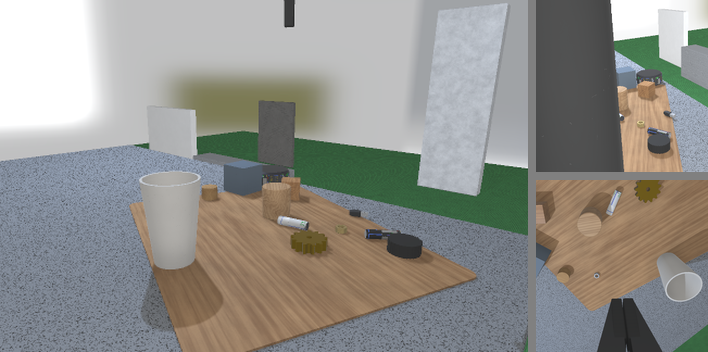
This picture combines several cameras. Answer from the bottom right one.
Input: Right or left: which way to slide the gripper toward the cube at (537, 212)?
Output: left
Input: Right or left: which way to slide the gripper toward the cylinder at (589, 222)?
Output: left
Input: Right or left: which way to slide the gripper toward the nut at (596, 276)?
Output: left
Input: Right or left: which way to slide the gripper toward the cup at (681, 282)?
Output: right
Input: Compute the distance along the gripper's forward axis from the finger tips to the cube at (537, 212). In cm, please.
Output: 26.5
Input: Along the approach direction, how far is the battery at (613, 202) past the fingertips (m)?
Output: 0.288
